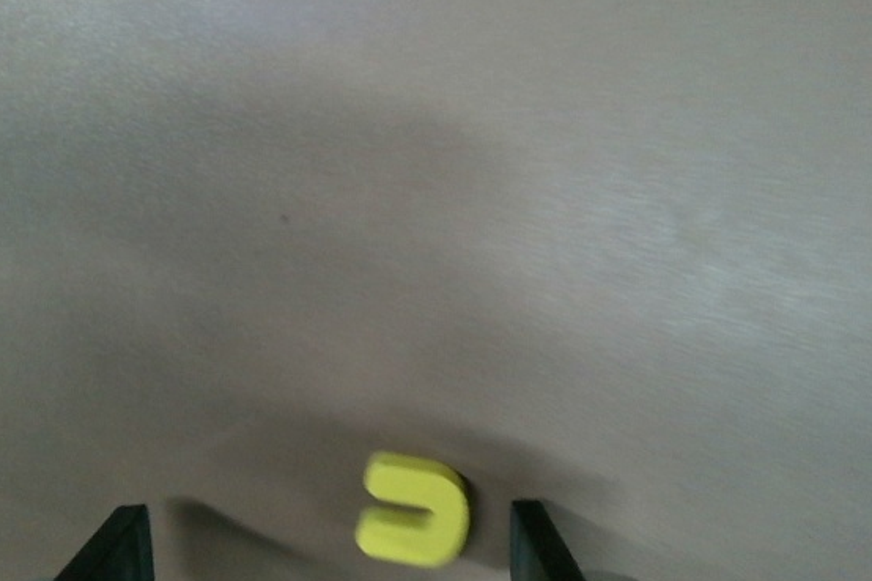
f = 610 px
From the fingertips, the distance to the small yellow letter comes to 3 cm.
